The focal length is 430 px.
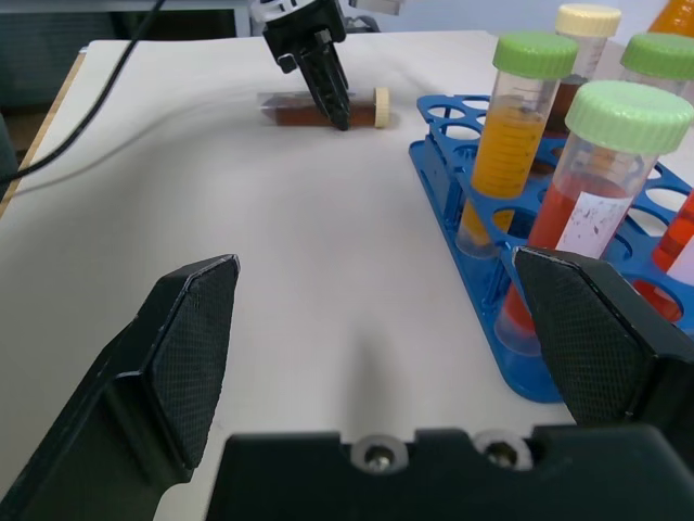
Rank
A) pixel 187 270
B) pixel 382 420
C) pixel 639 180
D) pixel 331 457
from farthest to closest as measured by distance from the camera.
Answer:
1. pixel 382 420
2. pixel 639 180
3. pixel 187 270
4. pixel 331 457

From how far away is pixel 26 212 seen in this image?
10.58 inches

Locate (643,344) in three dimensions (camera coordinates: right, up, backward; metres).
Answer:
(0.044, -0.012, -0.062)

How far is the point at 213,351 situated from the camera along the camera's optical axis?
0.085 m

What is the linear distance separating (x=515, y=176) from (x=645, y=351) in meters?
0.163

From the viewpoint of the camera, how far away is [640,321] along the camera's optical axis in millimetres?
65

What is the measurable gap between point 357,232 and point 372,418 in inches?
4.84

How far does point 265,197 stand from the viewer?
29.1cm

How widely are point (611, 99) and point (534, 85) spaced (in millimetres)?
62

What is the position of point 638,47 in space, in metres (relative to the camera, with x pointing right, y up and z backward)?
(0.132, 0.095, -0.189)

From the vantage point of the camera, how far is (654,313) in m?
0.067

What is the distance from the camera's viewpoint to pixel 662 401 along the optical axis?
62mm

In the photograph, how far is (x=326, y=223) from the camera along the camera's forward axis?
0.271 m

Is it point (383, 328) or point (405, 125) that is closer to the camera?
point (383, 328)

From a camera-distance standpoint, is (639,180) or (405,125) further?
(405,125)

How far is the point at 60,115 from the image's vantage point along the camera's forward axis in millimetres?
378

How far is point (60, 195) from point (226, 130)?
14.0cm

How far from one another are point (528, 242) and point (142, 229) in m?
0.215

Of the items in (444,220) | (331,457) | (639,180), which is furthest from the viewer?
(444,220)

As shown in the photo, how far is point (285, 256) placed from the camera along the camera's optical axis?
0.245 m

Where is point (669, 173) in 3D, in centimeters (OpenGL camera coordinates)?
(18.6, 4.9, -24.1)

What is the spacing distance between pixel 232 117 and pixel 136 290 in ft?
0.722

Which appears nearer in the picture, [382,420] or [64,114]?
[382,420]
